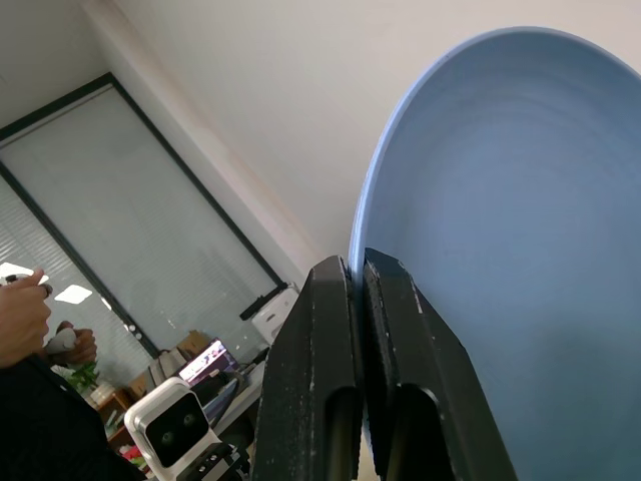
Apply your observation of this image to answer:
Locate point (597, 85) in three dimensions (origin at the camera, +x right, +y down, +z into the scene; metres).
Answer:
(0.106, -0.059, 0.147)

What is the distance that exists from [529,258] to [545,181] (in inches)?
1.21

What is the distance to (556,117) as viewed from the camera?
0.481 ft

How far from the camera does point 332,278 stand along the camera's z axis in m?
0.079

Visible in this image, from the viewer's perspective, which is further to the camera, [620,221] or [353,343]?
[620,221]

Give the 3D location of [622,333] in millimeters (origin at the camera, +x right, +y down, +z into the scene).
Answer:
(111, 33, 142)

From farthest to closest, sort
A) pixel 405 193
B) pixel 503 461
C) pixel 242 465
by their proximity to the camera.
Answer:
pixel 242 465 → pixel 405 193 → pixel 503 461

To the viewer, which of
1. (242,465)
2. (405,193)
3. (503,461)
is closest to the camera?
(503,461)

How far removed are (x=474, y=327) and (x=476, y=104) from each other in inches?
2.89

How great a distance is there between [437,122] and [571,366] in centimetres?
9.6

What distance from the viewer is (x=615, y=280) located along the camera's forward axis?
0.148 metres

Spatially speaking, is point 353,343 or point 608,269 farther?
point 608,269

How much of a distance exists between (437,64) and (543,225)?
0.074 meters

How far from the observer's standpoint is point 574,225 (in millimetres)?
149

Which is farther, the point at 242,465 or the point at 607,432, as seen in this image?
the point at 242,465

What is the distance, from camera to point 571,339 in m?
0.138

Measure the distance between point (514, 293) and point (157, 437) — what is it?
252mm

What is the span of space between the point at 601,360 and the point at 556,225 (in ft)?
0.164

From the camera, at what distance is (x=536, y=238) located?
14.1cm

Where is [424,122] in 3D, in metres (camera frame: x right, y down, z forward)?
(0.033, -0.036, 0.119)

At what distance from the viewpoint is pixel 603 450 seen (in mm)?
133

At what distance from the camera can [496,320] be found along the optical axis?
131mm

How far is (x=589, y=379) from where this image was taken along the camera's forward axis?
0.137 meters
